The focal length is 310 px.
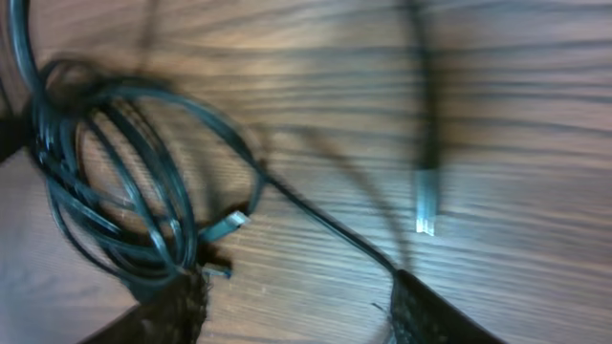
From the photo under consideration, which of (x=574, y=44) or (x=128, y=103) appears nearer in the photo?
(x=574, y=44)

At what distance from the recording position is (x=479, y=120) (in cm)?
10.7

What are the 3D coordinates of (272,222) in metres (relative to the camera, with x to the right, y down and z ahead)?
(-0.016, 0.026, 0.154)

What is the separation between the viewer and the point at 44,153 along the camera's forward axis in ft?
0.595

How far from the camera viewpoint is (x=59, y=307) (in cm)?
26.9

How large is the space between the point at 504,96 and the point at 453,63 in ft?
0.065

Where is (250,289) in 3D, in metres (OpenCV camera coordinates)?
(-0.031, 0.068, 0.179)

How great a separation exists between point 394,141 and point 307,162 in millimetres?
38

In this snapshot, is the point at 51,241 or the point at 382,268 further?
the point at 51,241

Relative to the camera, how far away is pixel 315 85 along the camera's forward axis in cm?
12.1

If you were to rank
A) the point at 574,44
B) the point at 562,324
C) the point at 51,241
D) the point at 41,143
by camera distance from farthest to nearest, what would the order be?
the point at 51,241
the point at 41,143
the point at 562,324
the point at 574,44

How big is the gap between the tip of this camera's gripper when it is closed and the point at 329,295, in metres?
0.074

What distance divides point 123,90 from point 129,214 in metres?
0.079

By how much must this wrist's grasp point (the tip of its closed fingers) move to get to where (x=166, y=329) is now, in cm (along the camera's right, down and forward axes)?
(-2.9, -0.1, -2.8)

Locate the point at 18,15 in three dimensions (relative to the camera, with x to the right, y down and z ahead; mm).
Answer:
(-145, -79, 157)

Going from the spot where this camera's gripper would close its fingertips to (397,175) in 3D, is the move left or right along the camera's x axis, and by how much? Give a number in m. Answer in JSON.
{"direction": "right", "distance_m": 0.038}

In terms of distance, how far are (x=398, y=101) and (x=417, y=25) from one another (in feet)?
0.085

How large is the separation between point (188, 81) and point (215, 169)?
0.140ft

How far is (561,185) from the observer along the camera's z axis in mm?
106

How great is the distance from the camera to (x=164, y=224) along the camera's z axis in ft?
0.585

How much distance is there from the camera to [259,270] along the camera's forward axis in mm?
170

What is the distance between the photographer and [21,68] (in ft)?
0.562

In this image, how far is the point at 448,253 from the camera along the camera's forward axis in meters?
0.130

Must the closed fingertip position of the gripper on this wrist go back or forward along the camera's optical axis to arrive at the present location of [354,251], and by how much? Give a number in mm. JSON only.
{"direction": "forward", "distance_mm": 50}

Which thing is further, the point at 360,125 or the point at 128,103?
the point at 128,103

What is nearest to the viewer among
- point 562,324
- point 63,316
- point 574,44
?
point 574,44

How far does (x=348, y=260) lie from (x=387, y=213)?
33 millimetres
